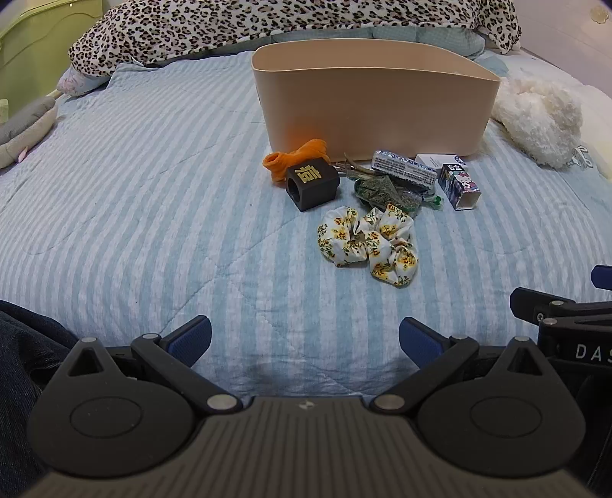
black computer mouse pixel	not in frame
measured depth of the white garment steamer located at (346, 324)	can't see any white garment steamer
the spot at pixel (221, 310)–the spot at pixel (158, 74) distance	79.6 centimeters
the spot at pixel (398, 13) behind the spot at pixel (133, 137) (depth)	18.3 centimeters
